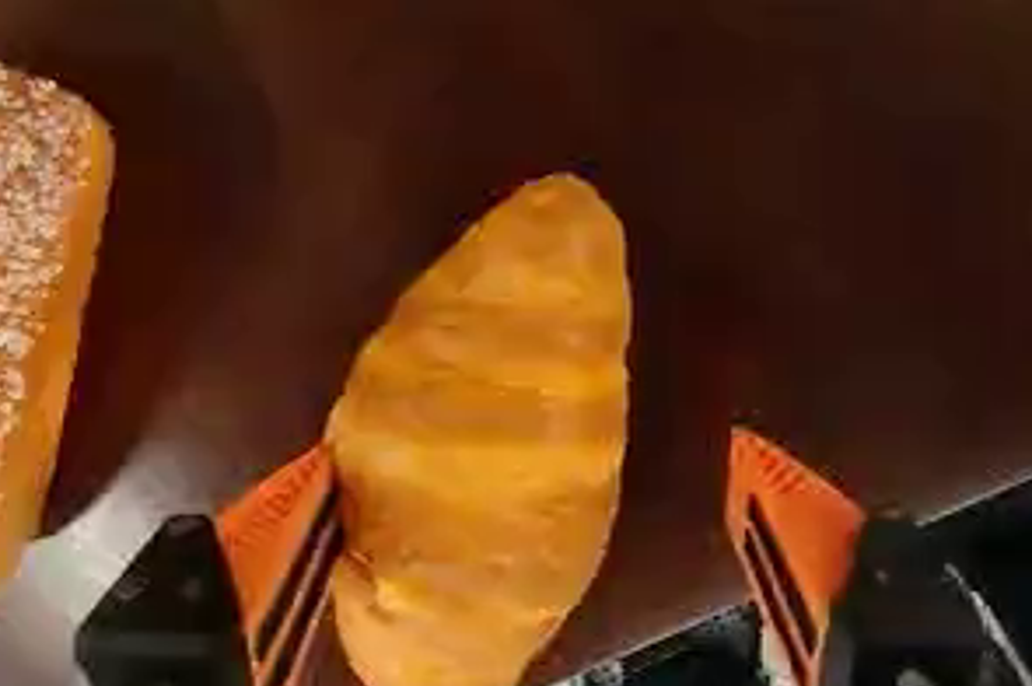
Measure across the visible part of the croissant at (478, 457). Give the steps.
Actual size ≈ 5.8 cm
Endpoints: (329, 452), (619, 463)
Size in the image = √((619 - 329)² + (463 - 452)²) = 290 px
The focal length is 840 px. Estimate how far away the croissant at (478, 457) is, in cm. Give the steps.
Distance = focal length × actual size / size in the image = 840 × 5.8 / 290 = 16.8 cm
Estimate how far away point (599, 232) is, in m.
0.161
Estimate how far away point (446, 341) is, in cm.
16.1
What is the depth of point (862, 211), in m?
0.186
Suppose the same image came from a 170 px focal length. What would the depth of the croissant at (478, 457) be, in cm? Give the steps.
Distance = focal length × actual size / size in the image = 170 × 5.8 / 290 = 3.4 cm
